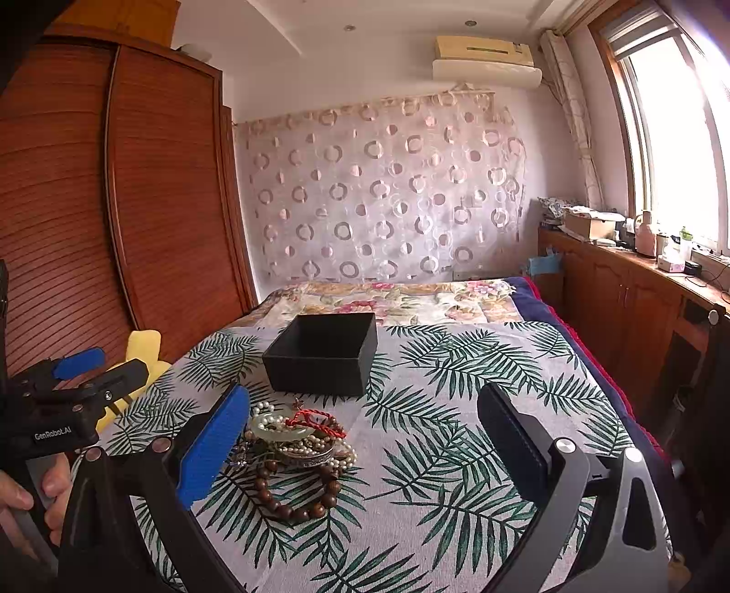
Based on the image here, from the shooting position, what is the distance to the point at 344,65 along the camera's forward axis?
1.674 m

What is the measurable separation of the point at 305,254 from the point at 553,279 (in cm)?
194.3

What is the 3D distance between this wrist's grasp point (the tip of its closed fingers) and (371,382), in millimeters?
235

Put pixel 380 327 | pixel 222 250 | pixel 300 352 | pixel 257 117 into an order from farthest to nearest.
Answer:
1. pixel 257 117
2. pixel 222 250
3. pixel 380 327
4. pixel 300 352

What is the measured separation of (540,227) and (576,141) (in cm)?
79.9

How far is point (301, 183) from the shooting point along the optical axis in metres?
2.098

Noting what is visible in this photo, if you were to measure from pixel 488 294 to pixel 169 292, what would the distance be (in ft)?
4.776

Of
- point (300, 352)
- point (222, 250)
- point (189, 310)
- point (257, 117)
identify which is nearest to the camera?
point (300, 352)

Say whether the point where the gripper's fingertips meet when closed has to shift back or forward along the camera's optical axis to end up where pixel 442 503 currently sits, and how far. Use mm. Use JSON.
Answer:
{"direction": "forward", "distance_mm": 56}

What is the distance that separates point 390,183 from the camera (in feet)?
6.584

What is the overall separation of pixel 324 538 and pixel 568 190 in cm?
261.5

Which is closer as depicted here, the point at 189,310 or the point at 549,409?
the point at 549,409

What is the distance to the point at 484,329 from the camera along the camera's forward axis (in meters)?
0.442

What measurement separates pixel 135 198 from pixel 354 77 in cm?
192.2

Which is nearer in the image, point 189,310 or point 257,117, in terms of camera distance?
point 189,310

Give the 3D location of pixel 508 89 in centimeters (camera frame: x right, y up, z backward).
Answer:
(116.9, 175.8, -151.9)

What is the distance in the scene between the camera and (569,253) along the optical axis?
1476mm

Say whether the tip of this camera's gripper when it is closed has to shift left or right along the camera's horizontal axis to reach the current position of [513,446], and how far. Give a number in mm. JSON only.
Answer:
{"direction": "right", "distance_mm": 46}

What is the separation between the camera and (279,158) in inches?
80.05

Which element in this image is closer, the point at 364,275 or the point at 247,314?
the point at 247,314

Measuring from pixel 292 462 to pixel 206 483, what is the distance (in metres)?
0.183

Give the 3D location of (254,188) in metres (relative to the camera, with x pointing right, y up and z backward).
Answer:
(-0.951, 1.034, -2.156)

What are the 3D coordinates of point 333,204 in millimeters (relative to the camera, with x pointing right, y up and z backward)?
(-240, 825, -2129)

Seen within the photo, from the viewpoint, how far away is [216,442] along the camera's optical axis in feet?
0.251

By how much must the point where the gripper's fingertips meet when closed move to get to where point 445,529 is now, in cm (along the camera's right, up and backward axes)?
(6.3, -13.5, -3.1)

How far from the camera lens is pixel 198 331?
110.9 cm

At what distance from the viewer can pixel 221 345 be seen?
50.4cm
